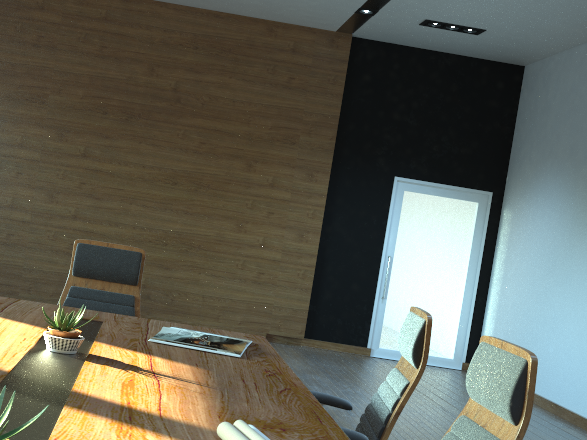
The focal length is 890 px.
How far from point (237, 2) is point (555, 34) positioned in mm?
3315

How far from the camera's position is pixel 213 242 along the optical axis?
10274mm

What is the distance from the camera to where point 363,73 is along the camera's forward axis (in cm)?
1062

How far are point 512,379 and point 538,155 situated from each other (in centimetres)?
797

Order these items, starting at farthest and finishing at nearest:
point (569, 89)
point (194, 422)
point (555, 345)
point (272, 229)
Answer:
point (272, 229) > point (569, 89) > point (555, 345) > point (194, 422)

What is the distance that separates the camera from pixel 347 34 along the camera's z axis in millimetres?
10487

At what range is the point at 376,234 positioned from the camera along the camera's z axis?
10.7 metres

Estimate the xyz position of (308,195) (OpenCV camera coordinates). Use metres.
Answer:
(0.17, -0.29, 10.44)

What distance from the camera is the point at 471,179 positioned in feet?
35.6

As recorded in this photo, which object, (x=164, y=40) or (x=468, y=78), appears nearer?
(x=164, y=40)

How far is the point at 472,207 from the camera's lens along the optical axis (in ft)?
35.7

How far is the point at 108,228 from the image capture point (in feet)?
33.1

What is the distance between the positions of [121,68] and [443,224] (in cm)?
423

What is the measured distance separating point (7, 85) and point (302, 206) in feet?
12.1

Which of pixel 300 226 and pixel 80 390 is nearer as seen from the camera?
pixel 80 390

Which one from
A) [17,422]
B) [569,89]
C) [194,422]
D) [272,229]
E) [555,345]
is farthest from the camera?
[272,229]

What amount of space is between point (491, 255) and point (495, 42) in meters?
2.55

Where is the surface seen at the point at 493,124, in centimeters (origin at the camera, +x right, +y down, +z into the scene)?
(237, -114, 1087)

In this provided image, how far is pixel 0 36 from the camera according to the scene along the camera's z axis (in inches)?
388

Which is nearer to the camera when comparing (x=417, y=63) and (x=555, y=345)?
(x=555, y=345)

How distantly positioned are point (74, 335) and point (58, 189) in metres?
7.23

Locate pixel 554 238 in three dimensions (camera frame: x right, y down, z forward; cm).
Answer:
(266, 19, 940)

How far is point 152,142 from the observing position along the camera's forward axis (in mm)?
10151
